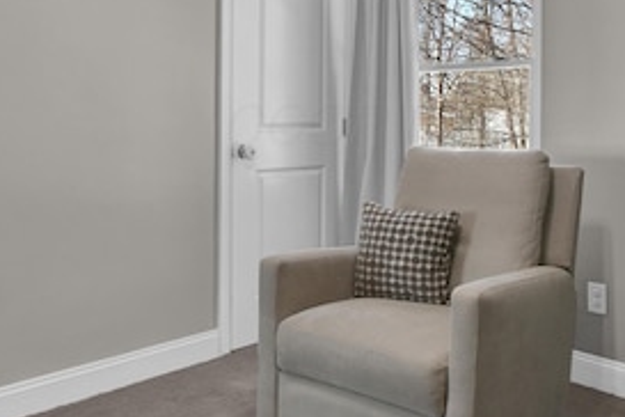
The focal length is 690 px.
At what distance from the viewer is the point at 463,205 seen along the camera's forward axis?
2.44 m

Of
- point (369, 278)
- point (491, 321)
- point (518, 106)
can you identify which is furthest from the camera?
point (518, 106)

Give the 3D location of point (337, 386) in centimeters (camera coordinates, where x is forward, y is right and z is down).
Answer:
(206, 8, 50)

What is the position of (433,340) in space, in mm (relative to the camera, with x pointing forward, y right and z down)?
(1947, 346, 358)

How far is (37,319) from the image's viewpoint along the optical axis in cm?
269

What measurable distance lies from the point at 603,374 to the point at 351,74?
71.3 inches

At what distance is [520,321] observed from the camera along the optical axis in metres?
1.91

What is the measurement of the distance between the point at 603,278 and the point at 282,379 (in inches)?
52.8

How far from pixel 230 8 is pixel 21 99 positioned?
98cm

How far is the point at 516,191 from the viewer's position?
232 cm

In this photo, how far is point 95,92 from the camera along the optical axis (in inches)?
107

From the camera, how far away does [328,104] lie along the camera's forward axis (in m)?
3.52

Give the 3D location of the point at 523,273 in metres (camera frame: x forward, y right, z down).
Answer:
(2.02, 0.63, 0.19)

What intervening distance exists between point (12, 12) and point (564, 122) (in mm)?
2144

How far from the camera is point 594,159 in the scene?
2641 millimetres

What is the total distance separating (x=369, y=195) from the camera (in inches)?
133

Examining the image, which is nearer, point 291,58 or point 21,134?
point 21,134

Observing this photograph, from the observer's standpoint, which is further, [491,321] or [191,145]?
[191,145]

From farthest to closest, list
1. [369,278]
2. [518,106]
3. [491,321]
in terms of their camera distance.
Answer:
[518,106] → [369,278] → [491,321]

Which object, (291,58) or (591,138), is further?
(291,58)

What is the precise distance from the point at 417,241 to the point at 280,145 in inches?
46.5

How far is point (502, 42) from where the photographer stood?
2974mm

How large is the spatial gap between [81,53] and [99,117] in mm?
256
